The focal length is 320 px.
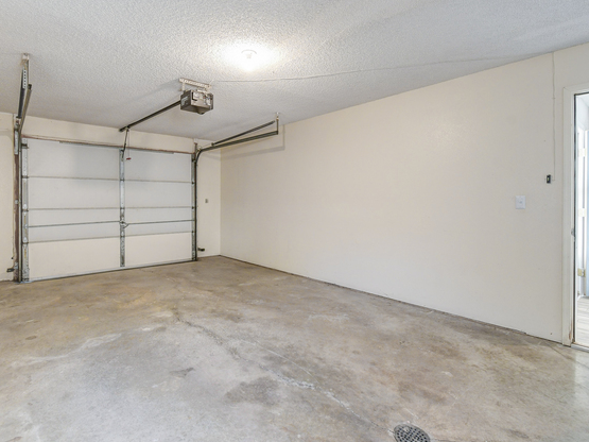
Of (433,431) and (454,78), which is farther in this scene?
(454,78)

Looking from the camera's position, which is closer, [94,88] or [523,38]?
[523,38]

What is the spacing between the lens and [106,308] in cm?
373

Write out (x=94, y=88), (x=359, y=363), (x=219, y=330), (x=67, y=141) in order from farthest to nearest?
(x=67, y=141) > (x=94, y=88) > (x=219, y=330) > (x=359, y=363)

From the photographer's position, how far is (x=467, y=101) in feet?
11.5

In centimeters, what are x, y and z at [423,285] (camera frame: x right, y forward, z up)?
(157, 391, -78)

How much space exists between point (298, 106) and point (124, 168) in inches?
146

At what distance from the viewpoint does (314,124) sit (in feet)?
17.0

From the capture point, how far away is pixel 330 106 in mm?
4618

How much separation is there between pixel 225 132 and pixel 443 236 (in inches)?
173

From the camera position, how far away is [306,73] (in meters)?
3.43

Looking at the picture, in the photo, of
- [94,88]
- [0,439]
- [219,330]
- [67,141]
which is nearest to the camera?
[0,439]

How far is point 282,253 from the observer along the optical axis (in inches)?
234

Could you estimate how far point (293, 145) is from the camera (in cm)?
560

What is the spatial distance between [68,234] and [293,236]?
13.1ft

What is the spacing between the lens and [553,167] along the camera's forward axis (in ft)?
9.81

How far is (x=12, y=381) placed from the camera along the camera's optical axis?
7.11 ft

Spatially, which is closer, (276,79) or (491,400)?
(491,400)

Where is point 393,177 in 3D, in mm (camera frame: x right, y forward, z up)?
(1284, 4184, 561)

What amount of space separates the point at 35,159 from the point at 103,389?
476 cm

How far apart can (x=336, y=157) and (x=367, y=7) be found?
2642mm

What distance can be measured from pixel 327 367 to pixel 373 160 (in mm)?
2863

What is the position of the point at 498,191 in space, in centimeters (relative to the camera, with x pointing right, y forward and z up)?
(208, 331, 30)
